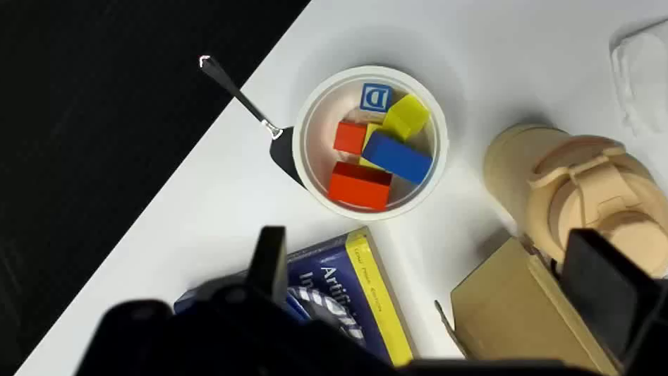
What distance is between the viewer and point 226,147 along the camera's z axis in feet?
1.963

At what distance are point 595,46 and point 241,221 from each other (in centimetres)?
42.7

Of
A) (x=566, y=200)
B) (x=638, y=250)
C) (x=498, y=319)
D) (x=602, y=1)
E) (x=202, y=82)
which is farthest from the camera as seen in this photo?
(x=202, y=82)

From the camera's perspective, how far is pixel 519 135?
0.506 metres

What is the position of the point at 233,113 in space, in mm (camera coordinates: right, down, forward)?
(-115, -85, 589)

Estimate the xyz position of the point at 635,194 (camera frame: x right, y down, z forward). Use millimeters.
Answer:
(185, 4, 322)

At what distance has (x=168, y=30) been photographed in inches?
51.93

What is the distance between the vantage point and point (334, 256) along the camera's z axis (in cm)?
57.1

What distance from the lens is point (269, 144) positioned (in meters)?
0.591

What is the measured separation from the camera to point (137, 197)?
1.420 m

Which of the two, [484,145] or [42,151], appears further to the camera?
[42,151]

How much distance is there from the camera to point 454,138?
22.30 inches

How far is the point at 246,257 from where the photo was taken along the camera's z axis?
0.623 metres

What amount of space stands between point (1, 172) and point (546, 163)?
1547 mm

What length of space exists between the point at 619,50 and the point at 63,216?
56.36 inches

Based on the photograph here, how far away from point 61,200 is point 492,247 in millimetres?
1286

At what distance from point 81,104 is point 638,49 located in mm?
1316

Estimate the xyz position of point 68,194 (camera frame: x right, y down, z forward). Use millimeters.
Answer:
(-751, 18, 1447)

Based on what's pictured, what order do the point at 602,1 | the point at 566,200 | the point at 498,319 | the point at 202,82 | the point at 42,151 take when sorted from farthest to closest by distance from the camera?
the point at 42,151 > the point at 202,82 > the point at 602,1 > the point at 498,319 > the point at 566,200

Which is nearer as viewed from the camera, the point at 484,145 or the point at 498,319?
the point at 498,319

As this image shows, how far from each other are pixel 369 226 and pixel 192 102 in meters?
0.897

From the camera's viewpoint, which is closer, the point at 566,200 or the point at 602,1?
the point at 566,200

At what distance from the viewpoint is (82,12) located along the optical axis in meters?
1.338
